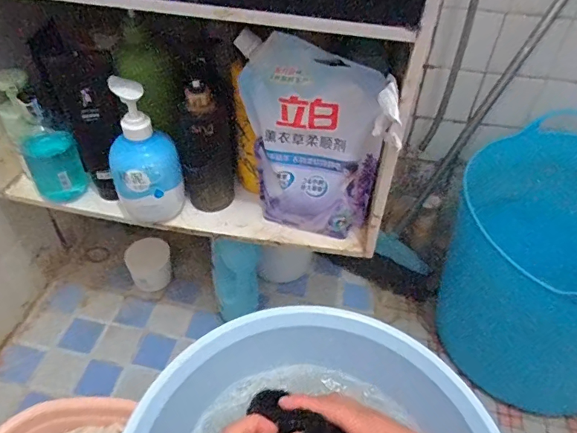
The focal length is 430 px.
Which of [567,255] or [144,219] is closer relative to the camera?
[144,219]

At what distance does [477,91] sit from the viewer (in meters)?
0.845

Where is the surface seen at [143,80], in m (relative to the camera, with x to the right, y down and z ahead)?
(-0.182, -0.171, 0.545)

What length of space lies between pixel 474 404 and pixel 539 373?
1.804 ft

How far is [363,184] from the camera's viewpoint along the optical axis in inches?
22.25

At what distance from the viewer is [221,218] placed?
64.0 cm

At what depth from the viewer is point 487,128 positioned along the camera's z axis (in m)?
0.894

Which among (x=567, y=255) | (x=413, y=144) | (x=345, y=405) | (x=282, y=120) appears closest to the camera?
(x=345, y=405)

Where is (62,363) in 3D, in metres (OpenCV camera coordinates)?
(-0.422, 0.274, 0.805)

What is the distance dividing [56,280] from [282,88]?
0.709 metres

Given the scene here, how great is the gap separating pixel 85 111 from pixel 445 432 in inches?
23.46

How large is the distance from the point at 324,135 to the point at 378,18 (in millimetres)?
164

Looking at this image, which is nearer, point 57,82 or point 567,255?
point 57,82

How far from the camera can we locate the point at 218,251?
90.5 centimetres

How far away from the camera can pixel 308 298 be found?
950 millimetres

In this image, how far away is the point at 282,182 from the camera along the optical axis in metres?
0.563

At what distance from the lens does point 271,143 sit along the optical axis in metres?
0.544

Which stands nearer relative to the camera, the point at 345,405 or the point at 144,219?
the point at 345,405

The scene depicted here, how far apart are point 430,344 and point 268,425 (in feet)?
2.052

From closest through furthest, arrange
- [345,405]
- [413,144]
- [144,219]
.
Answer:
[345,405]
[144,219]
[413,144]

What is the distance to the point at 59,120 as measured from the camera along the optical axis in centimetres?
56.2

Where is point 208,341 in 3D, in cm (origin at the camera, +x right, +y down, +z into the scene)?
(-9.8, 15.3, 53.1)

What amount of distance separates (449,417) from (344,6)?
0.460m
